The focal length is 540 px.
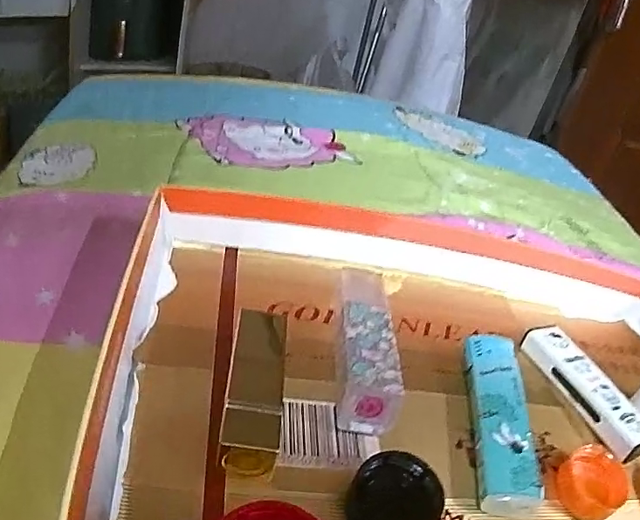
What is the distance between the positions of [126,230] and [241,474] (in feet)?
0.506

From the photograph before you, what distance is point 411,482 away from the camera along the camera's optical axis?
0.153 meters

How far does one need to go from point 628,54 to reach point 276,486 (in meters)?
1.054

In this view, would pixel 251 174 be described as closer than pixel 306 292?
No

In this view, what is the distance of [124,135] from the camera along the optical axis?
36.9cm

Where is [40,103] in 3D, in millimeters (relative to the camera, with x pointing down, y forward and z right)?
(-563, 1534, -870)

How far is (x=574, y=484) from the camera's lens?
17.0 cm

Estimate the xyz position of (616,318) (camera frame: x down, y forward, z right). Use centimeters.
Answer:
(2.5, 29.5, 18.3)

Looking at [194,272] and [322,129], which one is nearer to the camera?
[194,272]

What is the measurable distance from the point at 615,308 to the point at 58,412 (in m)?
0.303

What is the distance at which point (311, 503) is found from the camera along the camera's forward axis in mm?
153

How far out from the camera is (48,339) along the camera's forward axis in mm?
189

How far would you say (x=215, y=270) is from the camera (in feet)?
0.809

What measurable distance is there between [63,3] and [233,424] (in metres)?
1.550

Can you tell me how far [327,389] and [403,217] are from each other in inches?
4.09

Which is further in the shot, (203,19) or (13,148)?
(203,19)

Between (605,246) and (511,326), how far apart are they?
210mm

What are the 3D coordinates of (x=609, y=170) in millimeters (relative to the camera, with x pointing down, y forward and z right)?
(-201, 911, 543)

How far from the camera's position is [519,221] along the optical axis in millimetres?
381

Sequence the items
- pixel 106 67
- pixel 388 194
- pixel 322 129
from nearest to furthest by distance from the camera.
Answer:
1. pixel 388 194
2. pixel 322 129
3. pixel 106 67

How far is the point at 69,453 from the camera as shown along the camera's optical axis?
0.497 feet

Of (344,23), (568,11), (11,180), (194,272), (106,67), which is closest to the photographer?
(194,272)

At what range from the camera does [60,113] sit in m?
0.401
